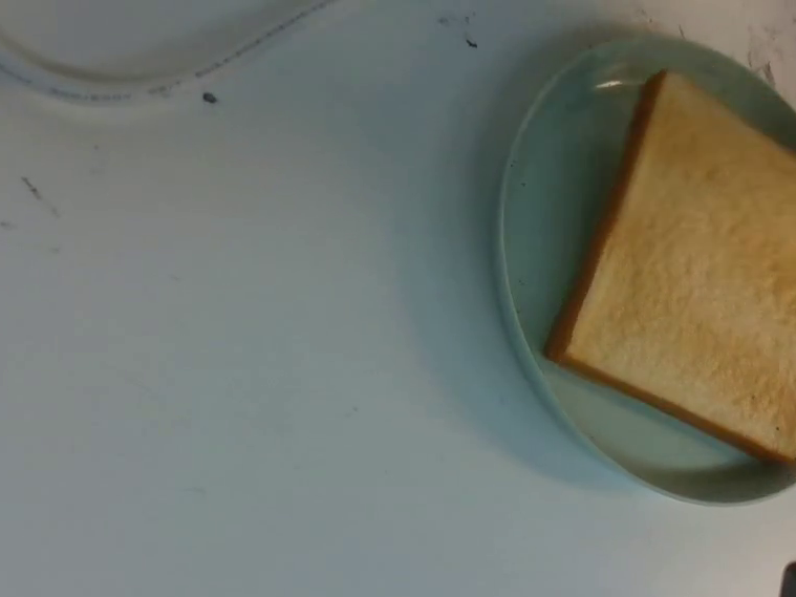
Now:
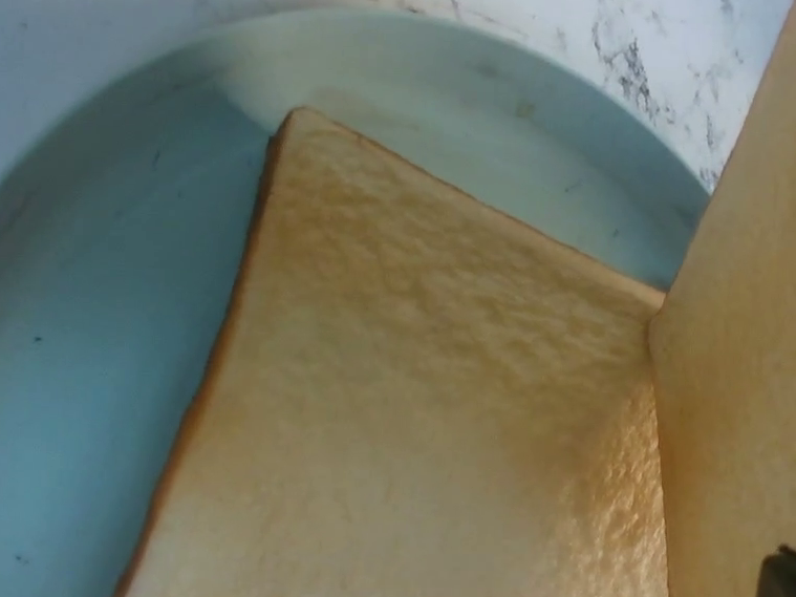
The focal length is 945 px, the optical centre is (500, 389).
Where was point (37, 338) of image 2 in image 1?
[540, 177]
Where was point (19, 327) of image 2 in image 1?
[534, 172]
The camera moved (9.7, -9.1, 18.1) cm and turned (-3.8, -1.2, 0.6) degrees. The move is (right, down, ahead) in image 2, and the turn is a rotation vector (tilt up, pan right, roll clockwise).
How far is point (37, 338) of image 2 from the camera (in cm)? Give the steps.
In image 1: (540, 177)
Lens distortion: small
Without the rotation = (540, 177) rotated by (3.8, 1.2, -0.6) degrees = (558, 109)
Shift in x = 558 - 37 = 521 px
Pixels from centre = 558 - 500 = 58 px
Depth = (focal length * move right - pixels from centre * move ahead) / shift = (945 * 9.7 - 58 * 18.1) / 521 = (9166.5 - 1049.8) / 521 = 8116.7 / 521 = 15.6 cm
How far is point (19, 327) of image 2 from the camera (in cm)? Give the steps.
In image 1: (534, 172)
Lens distortion: small
Without the rotation = (534, 172) rotated by (3.8, 1.2, -0.6) degrees = (552, 104)
Shift in x = 552 - 19 = 533 px
Pixels from centre = 552 - 500 = 52 px
Depth = (focal length * move right - pixels from centre * move ahead) / shift = (945 * 9.7 - 52 * 18.1) / 533 = (9166.5 - 941.2) / 533 = 8225.3 / 533 = 15.4 cm
